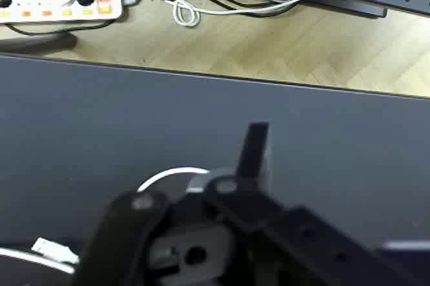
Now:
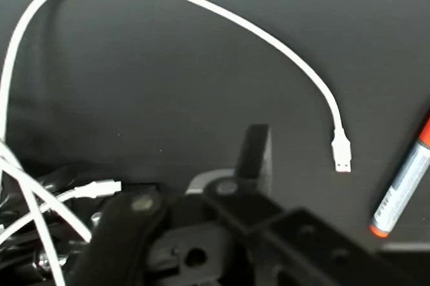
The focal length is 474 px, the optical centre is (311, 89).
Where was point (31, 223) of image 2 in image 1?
out of view
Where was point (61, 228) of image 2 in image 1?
out of view
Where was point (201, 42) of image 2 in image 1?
hidden
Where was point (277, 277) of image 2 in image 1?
on the gripper
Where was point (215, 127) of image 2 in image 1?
hidden
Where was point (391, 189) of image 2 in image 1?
out of view
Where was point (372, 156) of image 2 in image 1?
out of view
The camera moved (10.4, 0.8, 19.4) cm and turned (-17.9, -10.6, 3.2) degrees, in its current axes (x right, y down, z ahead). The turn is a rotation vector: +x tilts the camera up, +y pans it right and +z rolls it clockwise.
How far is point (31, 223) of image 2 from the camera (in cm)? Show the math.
Match in image 1: out of view, so can't triangulate
Estimated depth ≈ 32.5 cm
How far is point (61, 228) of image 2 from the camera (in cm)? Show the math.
Match in image 1: out of view, so can't triangulate
Estimated depth ≈ 33.0 cm
